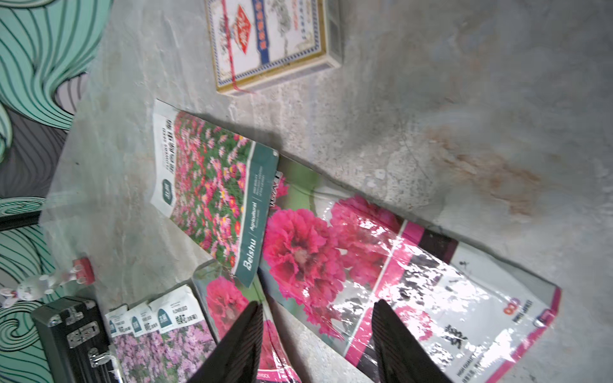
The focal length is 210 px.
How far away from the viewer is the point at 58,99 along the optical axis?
349 mm

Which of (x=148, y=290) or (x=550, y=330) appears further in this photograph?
(x=148, y=290)

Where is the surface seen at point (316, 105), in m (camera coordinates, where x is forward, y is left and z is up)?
(0.138, -0.003, 0.050)

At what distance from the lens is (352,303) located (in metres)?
0.15

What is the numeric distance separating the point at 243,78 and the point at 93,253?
483 mm

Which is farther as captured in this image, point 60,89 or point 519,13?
point 60,89

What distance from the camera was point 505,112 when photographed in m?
0.10

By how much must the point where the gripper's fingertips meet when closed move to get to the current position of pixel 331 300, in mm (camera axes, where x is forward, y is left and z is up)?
(60, -13, -24)

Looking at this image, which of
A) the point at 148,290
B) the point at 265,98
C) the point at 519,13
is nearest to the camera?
the point at 519,13

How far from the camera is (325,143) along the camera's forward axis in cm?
13.9

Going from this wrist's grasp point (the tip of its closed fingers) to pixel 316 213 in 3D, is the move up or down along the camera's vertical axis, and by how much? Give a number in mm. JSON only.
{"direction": "up", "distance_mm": 35}

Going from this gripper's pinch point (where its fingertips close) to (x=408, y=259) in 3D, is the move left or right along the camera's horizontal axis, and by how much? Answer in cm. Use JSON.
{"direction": "right", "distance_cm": 5.5}

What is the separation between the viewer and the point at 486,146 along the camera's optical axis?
0.10m

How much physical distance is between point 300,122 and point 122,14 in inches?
9.98

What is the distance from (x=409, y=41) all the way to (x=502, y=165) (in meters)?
0.07

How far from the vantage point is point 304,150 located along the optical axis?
0.15 metres

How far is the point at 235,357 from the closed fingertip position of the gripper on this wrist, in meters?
0.04

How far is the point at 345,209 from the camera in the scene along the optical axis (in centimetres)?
13.5

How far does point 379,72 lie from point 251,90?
88 mm

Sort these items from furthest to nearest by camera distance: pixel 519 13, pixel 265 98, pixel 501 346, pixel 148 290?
pixel 148 290
pixel 265 98
pixel 501 346
pixel 519 13

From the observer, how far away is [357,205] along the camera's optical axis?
0.434 ft

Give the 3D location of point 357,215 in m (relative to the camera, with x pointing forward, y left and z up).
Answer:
(0.132, -0.028, -0.015)

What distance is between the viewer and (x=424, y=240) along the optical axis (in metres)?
0.12

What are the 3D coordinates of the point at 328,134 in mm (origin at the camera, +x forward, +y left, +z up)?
(138, -11, 33)

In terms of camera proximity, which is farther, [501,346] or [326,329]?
[326,329]

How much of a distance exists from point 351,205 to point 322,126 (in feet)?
0.17

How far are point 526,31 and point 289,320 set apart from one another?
0.705ft
